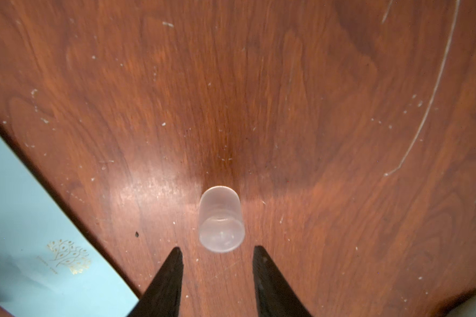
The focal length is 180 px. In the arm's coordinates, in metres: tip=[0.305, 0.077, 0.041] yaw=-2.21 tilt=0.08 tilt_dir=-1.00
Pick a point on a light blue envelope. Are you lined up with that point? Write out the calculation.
Light blue envelope: at (39, 270)
Spot straight below the gripper: (215, 249)
Offset right in the picture ≈ -0.130 m
Offset up in the picture ≈ -0.046 m
Picture right, in the arm's axes = (cos(yaw), sin(yaw)) = (cos(-2.21), sin(-2.21)) = (-0.597, -0.803)
Picture up, in the arm's axes = (-sin(yaw), cos(yaw)) = (0.803, -0.597)
Move = offset right × picture right + offset up × picture up = -0.130 × (-0.597, -0.803) + (-0.046) × (0.803, -0.597) = (0.041, 0.132) m
Goal = tip + move = (0.305, 0.077) + (0.041, 0.132) = (0.346, 0.209) m
Length of the move = √(0.041² + 0.132²) = 0.138 m
Lined up (within 0.02 m)? 0.138 ≥ 0.02, so no
